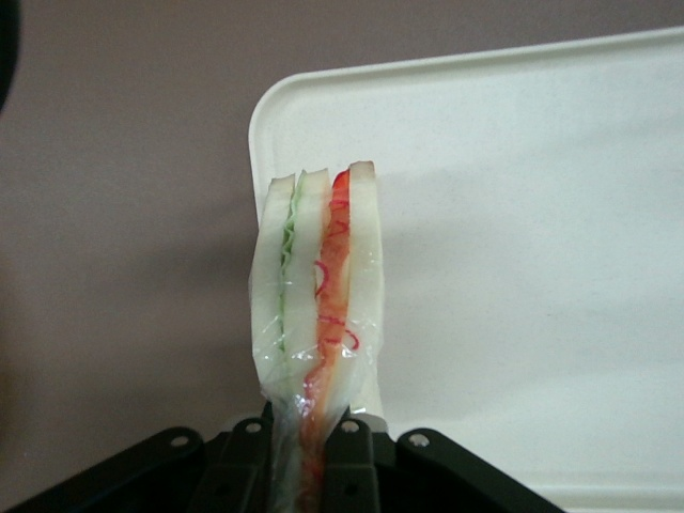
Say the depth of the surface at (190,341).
272 mm

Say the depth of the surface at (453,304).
245 mm

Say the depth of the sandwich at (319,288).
138 mm

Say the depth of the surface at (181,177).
252 mm

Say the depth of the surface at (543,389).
248 mm

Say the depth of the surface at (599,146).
221 mm

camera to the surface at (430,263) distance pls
242 mm

